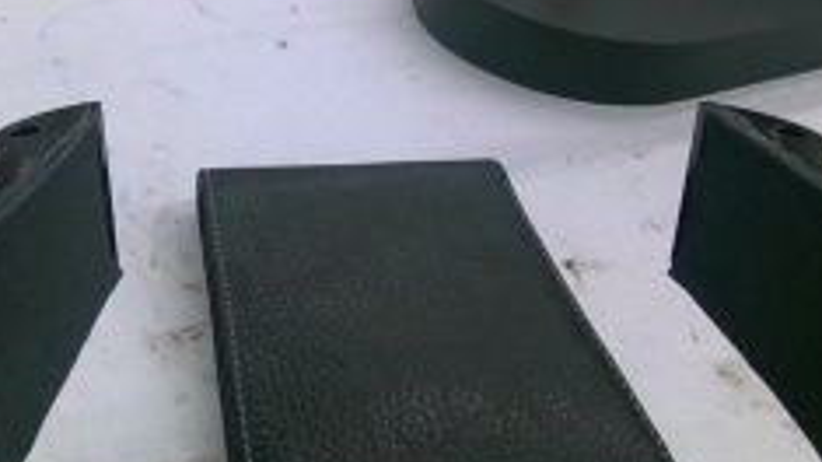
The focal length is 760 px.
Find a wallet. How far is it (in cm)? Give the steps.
Pixel: (424, 351)
Edge pixels: (217, 370), (588, 324)
Apparent size = √((588 - 217)² + (370 - 324)²) = 374 px
True size ≈ 9.7 cm
Depth = focal length × true size / apparent size = 760 × 9.7 / 374 = 19.7 cm
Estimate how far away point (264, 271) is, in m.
0.201
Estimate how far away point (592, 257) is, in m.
0.240
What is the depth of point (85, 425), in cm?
17.6
